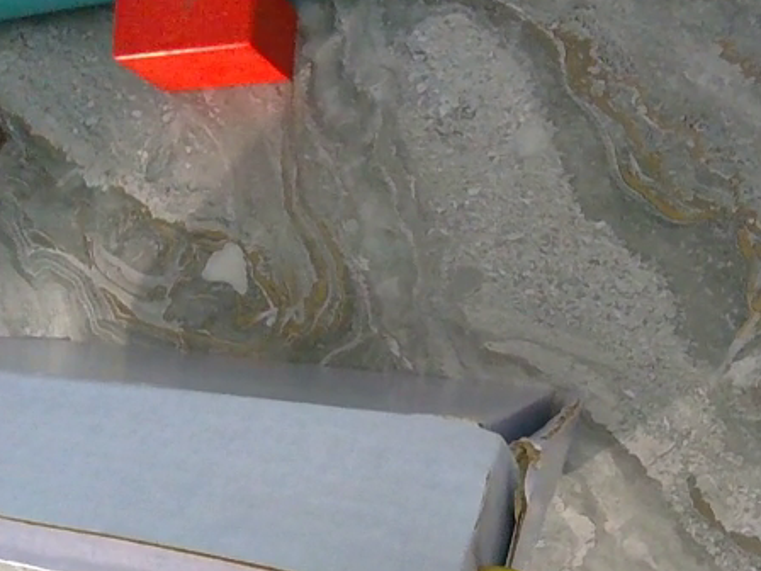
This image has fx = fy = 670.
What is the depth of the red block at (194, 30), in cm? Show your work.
Real size ≈ 6.7 cm
Endpoints: (114, 38), (295, 22)
Size in the image = √((295 − 114)² + (38 − 22)²) = 182 px
Distance from the camera = focal length × real size / size in the image = 670 × 6.7 / 182 = 24.7 cm
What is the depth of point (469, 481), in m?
0.09
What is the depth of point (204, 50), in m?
0.24
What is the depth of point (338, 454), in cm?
9.2
